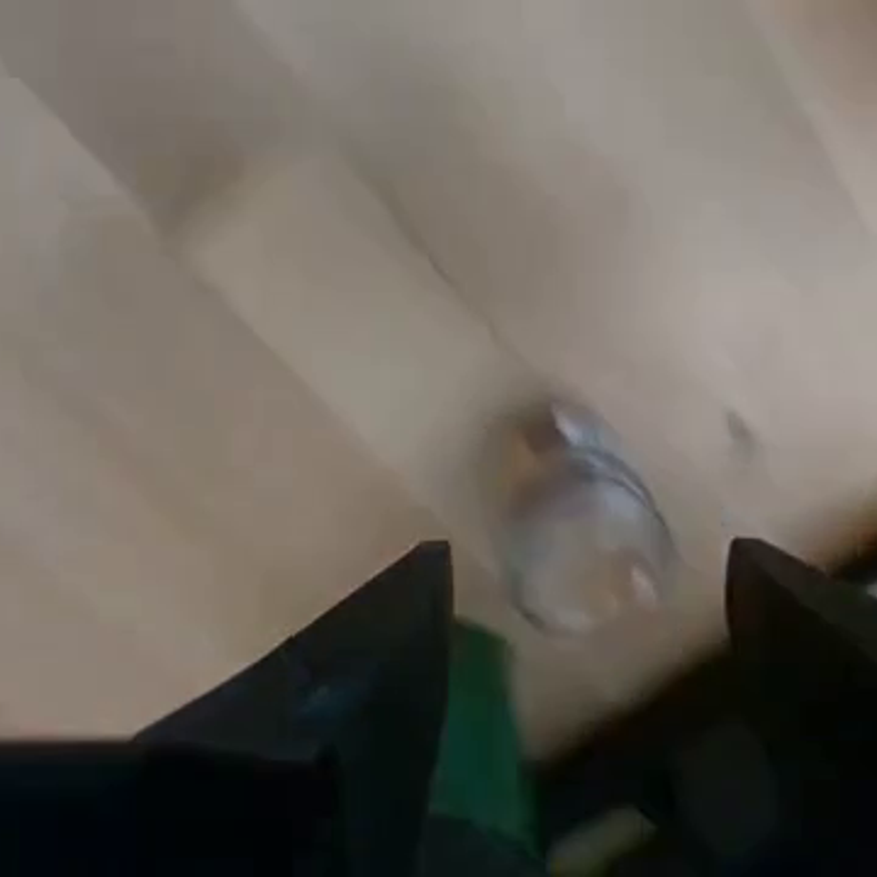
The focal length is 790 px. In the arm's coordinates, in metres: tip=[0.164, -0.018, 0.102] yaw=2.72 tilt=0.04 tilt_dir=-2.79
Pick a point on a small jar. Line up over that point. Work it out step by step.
Small jar: at (576, 517)
Going straight down, the gripper lands at: (551, 371)
Offset right in the picture: about 0.003 m
Offset up in the picture: about -0.024 m
Picture right, in the arm's axes = (cos(yaw), sin(yaw)) = (cos(2.72), sin(2.72)) = (-0.912, 0.409)
Picture up, in the arm's axes = (-sin(yaw), cos(yaw)) = (-0.409, -0.912)
Move = offset right * picture right + offset up * picture up = 0.003 * (-0.912, 0.409) + (-0.024) * (-0.409, -0.912) = (0.007, 0.023) m
Goal = tip + move = (0.164, -0.018) + (0.007, 0.023) = (0.171, 0.005) m
Distance to move = sqrt(0.007^2 + 0.023^2) = 0.024 m
Lined up already (within 0.02 m)? 0.024 >= 0.02, so no
